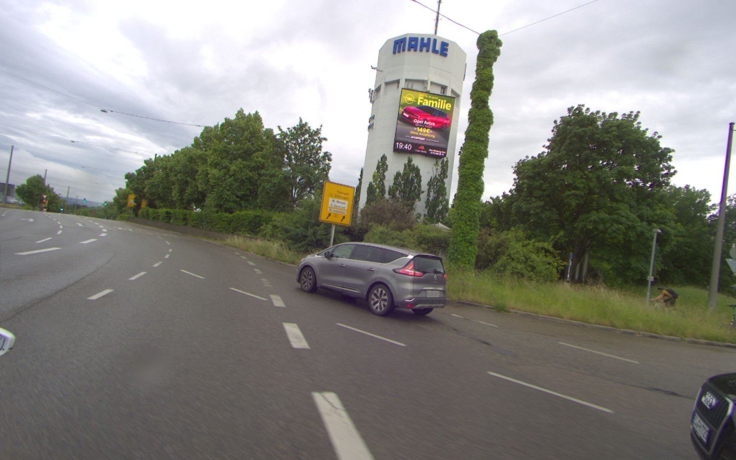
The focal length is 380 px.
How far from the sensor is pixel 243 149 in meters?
39.4

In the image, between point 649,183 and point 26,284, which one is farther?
point 649,183

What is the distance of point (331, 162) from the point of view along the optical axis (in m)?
35.6

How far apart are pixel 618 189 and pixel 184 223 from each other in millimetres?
41075

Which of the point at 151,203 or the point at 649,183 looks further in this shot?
the point at 151,203

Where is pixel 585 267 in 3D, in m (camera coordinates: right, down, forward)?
(17.03, 2.06, 29.82)

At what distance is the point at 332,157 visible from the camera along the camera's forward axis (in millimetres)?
34981

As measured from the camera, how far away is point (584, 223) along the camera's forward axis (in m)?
23.8

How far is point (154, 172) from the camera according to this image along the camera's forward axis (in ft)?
180

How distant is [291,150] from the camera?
3580 cm

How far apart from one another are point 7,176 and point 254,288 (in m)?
94.8

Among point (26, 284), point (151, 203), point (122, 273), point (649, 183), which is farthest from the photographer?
point (151, 203)

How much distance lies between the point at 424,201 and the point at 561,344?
5176cm

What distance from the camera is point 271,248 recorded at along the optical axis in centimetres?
2209

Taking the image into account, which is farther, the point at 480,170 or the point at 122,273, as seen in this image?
the point at 480,170

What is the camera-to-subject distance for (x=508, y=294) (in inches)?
537

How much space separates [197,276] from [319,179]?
21384mm

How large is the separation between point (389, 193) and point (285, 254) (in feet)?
119

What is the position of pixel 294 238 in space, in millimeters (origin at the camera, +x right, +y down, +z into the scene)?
(-3967, -81, 20098)

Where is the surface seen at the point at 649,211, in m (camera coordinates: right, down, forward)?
(17.65, -1.77, 23.86)

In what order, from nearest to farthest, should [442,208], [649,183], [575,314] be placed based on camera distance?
[575,314] < [649,183] < [442,208]

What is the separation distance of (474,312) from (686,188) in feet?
146

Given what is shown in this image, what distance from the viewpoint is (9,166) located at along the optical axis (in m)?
74.7
